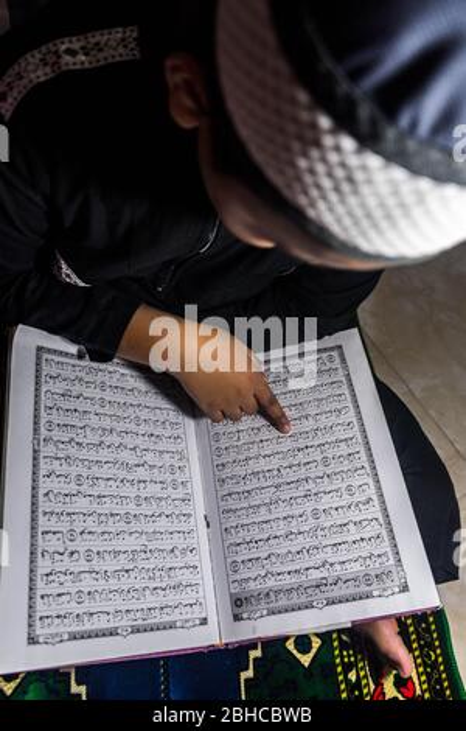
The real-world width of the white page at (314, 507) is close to 0.17 m.
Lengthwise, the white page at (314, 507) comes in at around 0.24 m.
